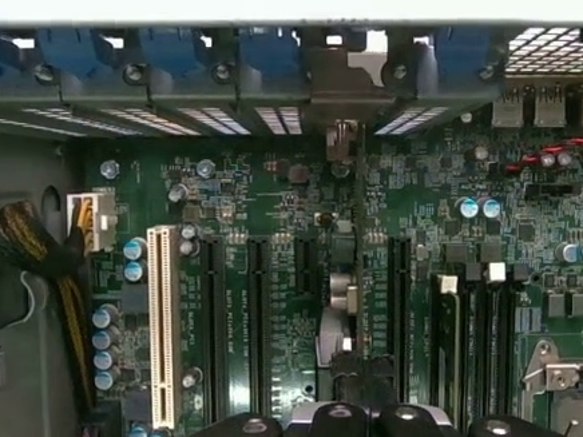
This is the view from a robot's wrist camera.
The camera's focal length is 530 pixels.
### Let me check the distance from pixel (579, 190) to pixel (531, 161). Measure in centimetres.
~3.8cm

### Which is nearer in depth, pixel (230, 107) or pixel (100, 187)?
pixel (230, 107)

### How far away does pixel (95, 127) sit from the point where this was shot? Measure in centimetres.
~18.4cm

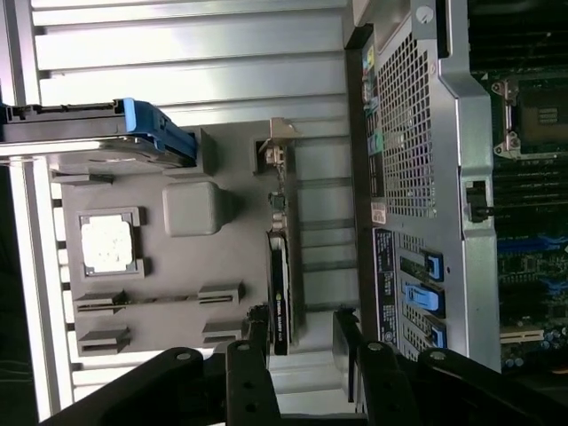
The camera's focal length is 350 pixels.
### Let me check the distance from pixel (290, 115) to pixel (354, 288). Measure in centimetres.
~17.6cm

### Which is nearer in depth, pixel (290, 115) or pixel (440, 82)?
pixel (440, 82)

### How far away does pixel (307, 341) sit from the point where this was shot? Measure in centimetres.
~33.9cm

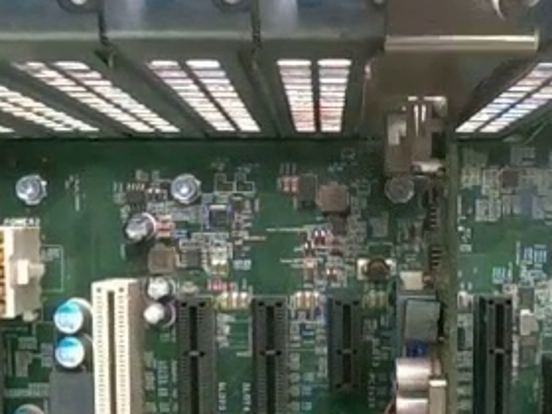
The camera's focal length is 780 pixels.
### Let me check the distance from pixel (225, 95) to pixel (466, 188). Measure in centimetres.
~8.9cm

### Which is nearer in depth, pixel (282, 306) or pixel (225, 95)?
pixel (225, 95)

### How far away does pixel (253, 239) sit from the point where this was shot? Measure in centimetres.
~21.6cm

